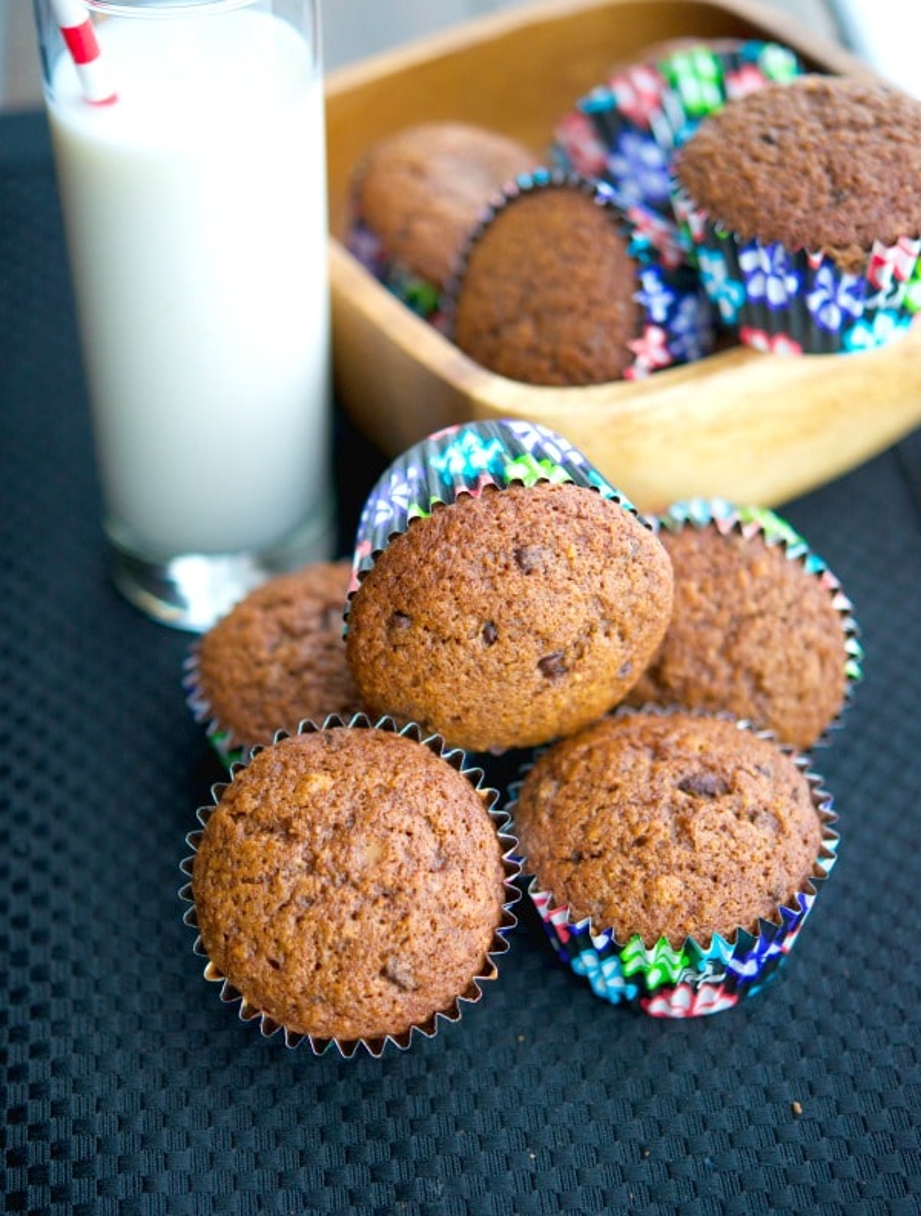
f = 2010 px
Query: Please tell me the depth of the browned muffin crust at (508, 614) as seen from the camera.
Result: The depth is 0.417 m.
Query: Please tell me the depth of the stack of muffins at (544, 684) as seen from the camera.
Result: The depth is 0.423 m.
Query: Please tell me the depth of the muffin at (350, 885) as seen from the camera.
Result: The depth is 0.401 m.
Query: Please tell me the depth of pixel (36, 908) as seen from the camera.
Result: The depth is 0.459 m.
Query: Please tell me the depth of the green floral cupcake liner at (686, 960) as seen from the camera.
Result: The depth is 0.418 m.
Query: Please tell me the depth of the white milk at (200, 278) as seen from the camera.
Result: The depth is 0.470 m.
